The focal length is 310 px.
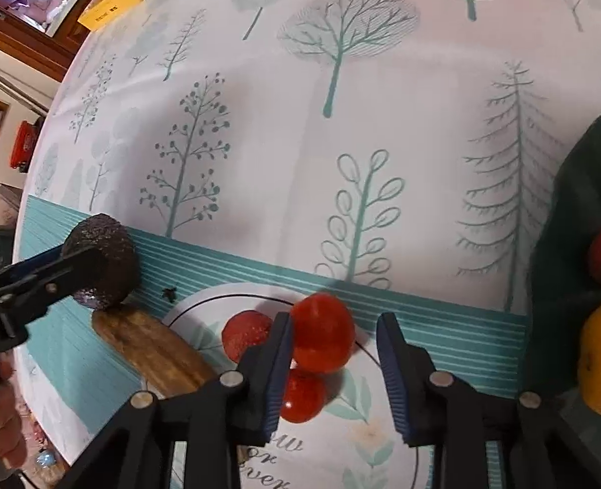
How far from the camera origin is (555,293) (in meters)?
0.093

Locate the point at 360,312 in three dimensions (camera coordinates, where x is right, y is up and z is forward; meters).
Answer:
(0.029, -0.034, 0.145)

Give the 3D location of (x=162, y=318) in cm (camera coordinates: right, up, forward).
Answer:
(-9.7, -5.1, 19.2)

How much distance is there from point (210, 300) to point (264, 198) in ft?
0.227

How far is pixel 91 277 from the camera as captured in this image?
0.137 metres

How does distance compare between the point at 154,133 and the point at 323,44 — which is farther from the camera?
the point at 154,133

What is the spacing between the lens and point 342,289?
5.88 inches

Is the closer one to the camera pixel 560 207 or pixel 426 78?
pixel 560 207

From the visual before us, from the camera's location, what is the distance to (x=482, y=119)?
0.430 ft

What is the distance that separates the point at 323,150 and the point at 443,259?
0.086 meters

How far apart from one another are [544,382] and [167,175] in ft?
0.842

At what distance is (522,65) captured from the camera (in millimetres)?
123

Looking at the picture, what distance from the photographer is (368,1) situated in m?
0.165

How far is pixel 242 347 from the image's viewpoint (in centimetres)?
13.5

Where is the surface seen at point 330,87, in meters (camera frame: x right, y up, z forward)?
(0.016, 0.094, 0.166)

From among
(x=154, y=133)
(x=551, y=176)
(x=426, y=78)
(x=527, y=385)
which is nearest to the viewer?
(x=527, y=385)

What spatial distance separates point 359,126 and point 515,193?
0.091 metres

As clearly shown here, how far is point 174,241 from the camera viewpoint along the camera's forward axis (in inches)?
7.64

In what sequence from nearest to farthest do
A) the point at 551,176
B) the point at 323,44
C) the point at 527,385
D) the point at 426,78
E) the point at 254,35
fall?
the point at 527,385 → the point at 551,176 → the point at 426,78 → the point at 323,44 → the point at 254,35

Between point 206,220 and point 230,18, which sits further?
point 230,18

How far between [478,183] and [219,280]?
0.153 metres

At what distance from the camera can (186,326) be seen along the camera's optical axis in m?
0.183
